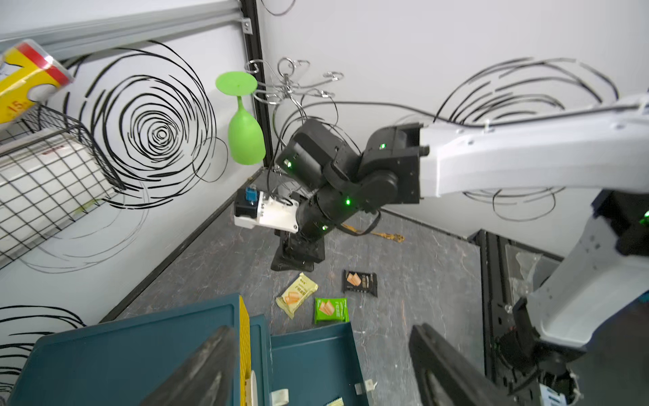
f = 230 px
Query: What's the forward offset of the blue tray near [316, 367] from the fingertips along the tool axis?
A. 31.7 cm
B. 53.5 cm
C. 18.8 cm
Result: C
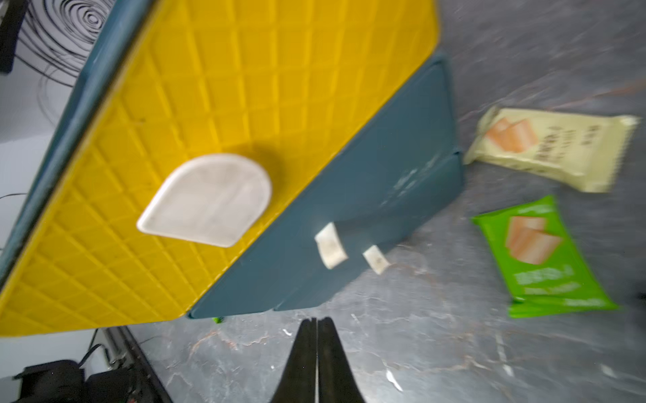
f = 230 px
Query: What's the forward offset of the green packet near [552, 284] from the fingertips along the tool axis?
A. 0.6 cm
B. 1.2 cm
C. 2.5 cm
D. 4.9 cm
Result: D
